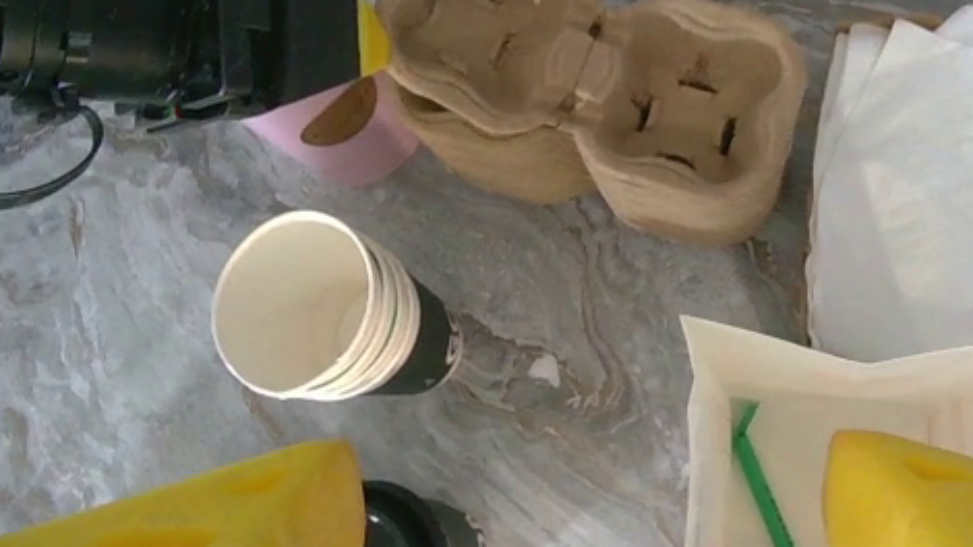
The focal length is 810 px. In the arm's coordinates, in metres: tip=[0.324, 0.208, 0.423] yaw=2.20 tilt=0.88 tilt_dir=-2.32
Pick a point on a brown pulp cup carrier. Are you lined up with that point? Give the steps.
Brown pulp cup carrier: at (547, 94)
Spot straight below the gripper: (760, 513)
Gap right in the picture ≈ -0.079 m
Gap up in the picture ≈ 0.199 m
Picture right, in the arm's axes = (cos(yaw), sin(yaw)) = (cos(2.20), sin(2.20)) = (-0.589, 0.808)
Picture up, in the arm's axes = (-sin(yaw), cos(yaw)) = (-0.808, -0.589)
Move = gap right × picture right + gap up × picture up = -0.079 × (-0.589, 0.808) + 0.199 × (-0.808, -0.589) = (-0.114, -0.181) m
Goal = tip + move = (0.324, 0.208) + (-0.114, -0.181) = (0.210, 0.027) m
Distance to move = √((-0.114)² + (-0.181)²) = 0.214 m
Lined up (within 0.02 m)? 0.214 ≥ 0.02, so no
